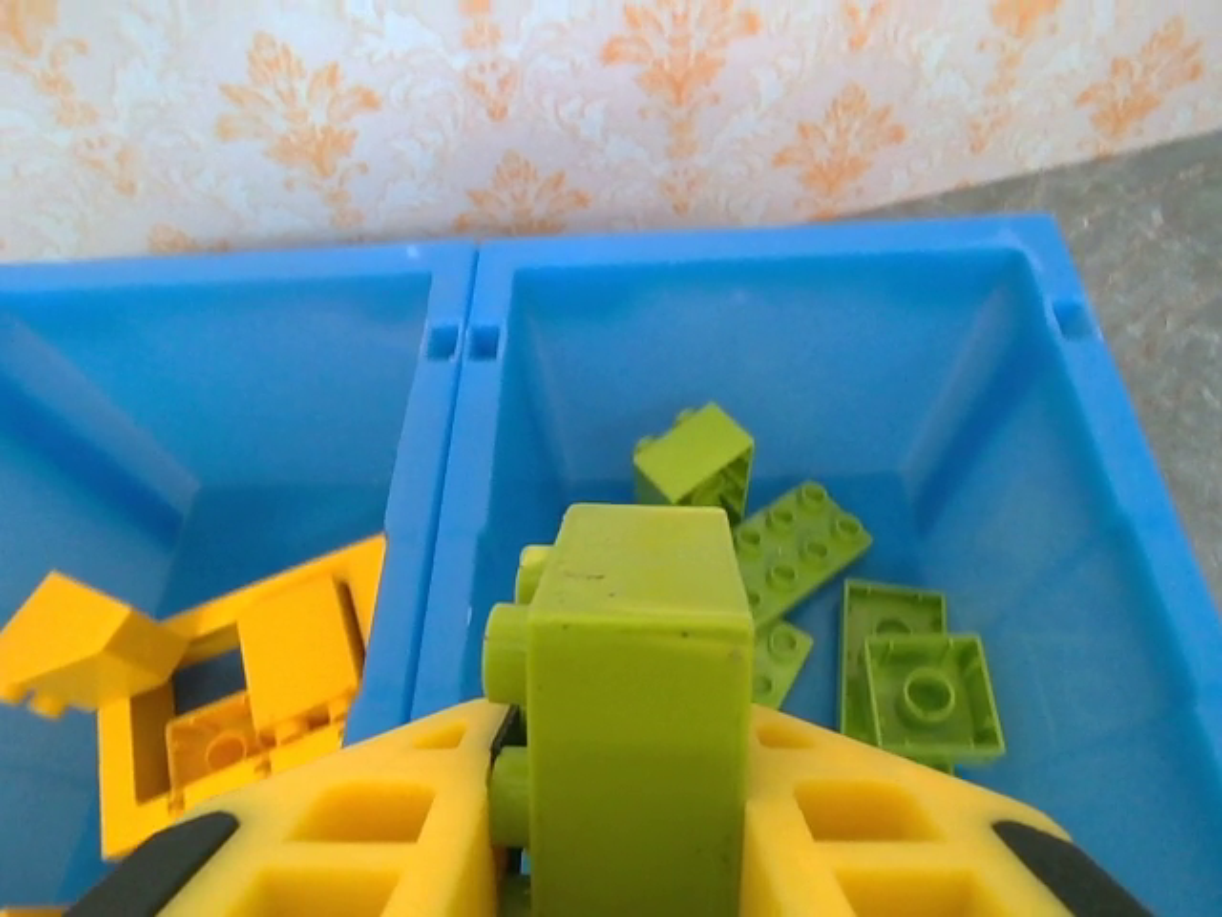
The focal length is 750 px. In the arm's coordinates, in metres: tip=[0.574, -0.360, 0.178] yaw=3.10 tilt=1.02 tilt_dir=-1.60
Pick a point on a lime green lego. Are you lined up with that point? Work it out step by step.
Lime green lego: pixel (631, 648)
Where the gripper would land if lowered straight down: (611, 738)
Offset right in the image ≈ 0.003 m
Offset up in the image ≈ -0.001 m
Image right, in the arm's axes = (cos(yaw), sin(yaw)) = (cos(3.10), sin(3.10)) = (-0.999, 0.042)
Image up, in the arm's axes = (-sin(yaw), cos(yaw)) = (-0.042, -0.999)
Move = offset right * image right + offset up * image up = 0.003 * (-0.999, 0.042) + (-0.001) * (-0.042, -0.999) = (-0.003, 0.001) m
New position = tip + move = (0.574, -0.360) + (-0.003, 0.001) = (0.571, -0.359) m
Distance to move = sqrt((-0.003)^2 + 0.001^2) = 0.003 m
Lined up (within 0.02 m)? 0.003 < 0.02, so yes
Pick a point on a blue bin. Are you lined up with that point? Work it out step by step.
Blue bin: pixel (923, 367)
Where the gripper would land if lowered straight down: (611, 738)
Offset right in the image ≈ 0.093 m
Offset up in the image ≈ 0.124 m
Image right, in the arm's axes = (cos(yaw), sin(yaw)) = (cos(3.10), sin(3.10)) = (-0.999, 0.042)
Image up, in the arm's axes = (-sin(yaw), cos(yaw)) = (-0.042, -0.999)
Move = offset right * image right + offset up * image up = 0.093 * (-0.999, 0.042) + 0.124 * (-0.042, -0.999) = (-0.098, -0.120) m
New position = tip + move = (0.574, -0.360) + (-0.098, -0.120) = (0.476, -0.480) m
Distance to move = sqrt((-0.098)^2 + (-0.120)^2) = 0.155 m
Lined up (within 0.02 m)? 0.155 >= 0.02, so no
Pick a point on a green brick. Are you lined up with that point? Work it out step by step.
Green brick: pixel (804, 539)
Where the gripper would land if lowered straight down: (611, 738)
Offset right in the image ≈ 0.060 m
Offset up in the image ≈ 0.092 m
Image right, in the arm's axes = (cos(yaw), sin(yaw)) = (cos(3.10), sin(3.10)) = (-0.999, 0.042)
Image up, in the arm's axes = (-sin(yaw), cos(yaw)) = (-0.042, -0.999)
Move = offset right * image right + offset up * image up = 0.060 * (-0.999, 0.042) + 0.092 * (-0.042, -0.999) = (-0.064, -0.089) m
New position = tip + move = (0.574, -0.360) + (-0.064, -0.089) = (0.510, -0.449) m
Distance to move = sqrt((-0.064)^2 + (-0.089)^2) = 0.110 m
Lined up (within 0.02 m)? 0.110 >= 0.02, so no
